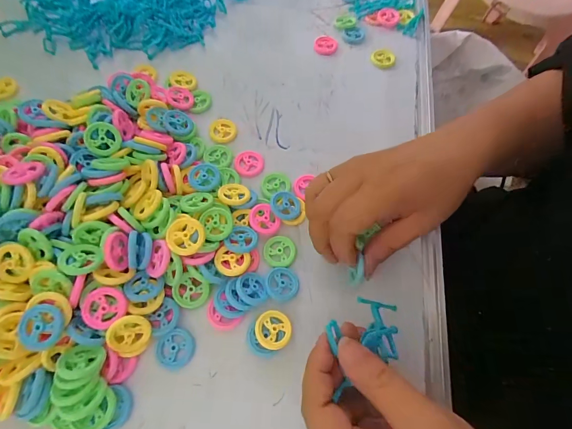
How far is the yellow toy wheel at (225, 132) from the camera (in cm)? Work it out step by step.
Endpoints: (209, 131), (237, 131)
Physical size ~ 3.1 cm
Size in pixels = 237 - 209 = 28 px
Focal length ~ 320 px
Depth = focal length * physical size / size in pixels = 320 * 3.1 / 28 = 35.4 cm
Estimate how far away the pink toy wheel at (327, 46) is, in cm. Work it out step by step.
Endpoints: (313, 45), (338, 45)
Physical size ~ 3.1 cm
Size in pixels = 338 - 313 = 25 px
Depth = focal length * physical size / size in pixels = 320 * 3.1 / 25 = 39.7 cm
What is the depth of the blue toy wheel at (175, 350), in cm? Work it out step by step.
Endpoints: (176, 327), (176, 369)
Physical size ~ 3.3 cm
Size in pixels = 369 - 327 = 42 px
Depth = focal length * physical size / size in pixels = 320 * 3.3 / 42 = 25.1 cm
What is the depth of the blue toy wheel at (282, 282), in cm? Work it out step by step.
Endpoints: (282, 267), (282, 301)
Physical size ~ 2.9 cm
Size in pixels = 301 - 267 = 34 px
Depth = focal length * physical size / size in pixels = 320 * 2.9 / 34 = 27.3 cm
